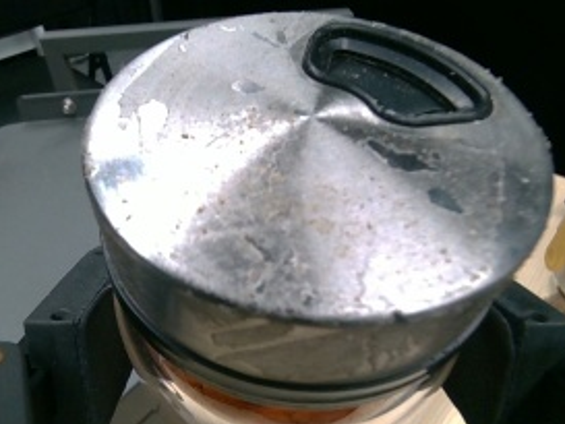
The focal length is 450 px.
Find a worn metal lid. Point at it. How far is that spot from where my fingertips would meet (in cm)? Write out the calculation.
Where the fingertips would meet: pixel (276, 278), depth ≈ 11.4 cm
Worn metal lid: pixel (317, 164), depth ≈ 5.5 cm
Ahead = object depth − fingertip depth = 5.5 − 11.4 = -5.9 cm
Right of the fingertips ≈ 0.0 cm
Down from the fingertips ≈ -1.8 cm
Total distance = √(ahead² + right² + down²) = √((-5.9)² + 0.0² + (-1.8)²) = 6.2 cm
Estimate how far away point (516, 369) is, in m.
0.071
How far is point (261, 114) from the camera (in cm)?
6.0
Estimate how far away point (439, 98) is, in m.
0.064
